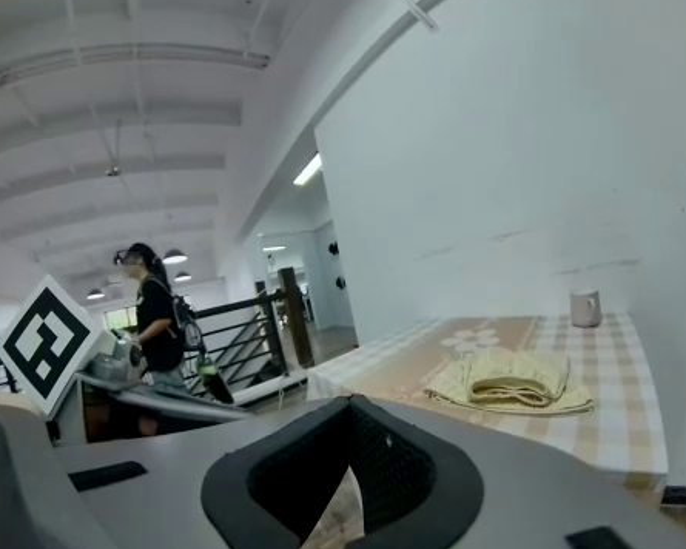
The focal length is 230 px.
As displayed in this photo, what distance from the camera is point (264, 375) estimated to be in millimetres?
2954

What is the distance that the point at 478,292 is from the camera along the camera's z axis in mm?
802

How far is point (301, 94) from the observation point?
4.912ft

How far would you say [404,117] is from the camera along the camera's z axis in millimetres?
934

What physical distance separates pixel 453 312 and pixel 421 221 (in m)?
0.413

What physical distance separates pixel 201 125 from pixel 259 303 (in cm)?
271.7

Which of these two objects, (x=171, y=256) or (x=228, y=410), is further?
(x=171, y=256)

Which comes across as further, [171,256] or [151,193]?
[171,256]

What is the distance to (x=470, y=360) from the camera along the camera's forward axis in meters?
0.401

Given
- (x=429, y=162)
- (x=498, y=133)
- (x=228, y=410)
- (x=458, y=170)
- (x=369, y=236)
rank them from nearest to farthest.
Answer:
(x=228, y=410) < (x=498, y=133) < (x=458, y=170) < (x=429, y=162) < (x=369, y=236)

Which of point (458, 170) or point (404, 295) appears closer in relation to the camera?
point (458, 170)

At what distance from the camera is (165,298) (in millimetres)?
1229

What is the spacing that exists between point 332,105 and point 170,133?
9.738ft

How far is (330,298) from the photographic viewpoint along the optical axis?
18.040 ft

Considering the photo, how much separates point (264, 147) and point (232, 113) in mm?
1368

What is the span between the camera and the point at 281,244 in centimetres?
490.4

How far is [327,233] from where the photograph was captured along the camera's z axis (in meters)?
5.211

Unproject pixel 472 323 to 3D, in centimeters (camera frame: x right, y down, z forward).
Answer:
(46.9, 17.4, 76.5)

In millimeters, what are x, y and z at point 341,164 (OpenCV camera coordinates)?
(-11, -677, 1356)

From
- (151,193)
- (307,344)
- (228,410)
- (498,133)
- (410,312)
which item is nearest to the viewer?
(228,410)

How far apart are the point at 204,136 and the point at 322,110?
2.839 meters

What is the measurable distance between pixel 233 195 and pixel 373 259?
3353mm

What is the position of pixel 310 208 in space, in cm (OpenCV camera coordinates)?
(-75.7, -153.6, 532.6)
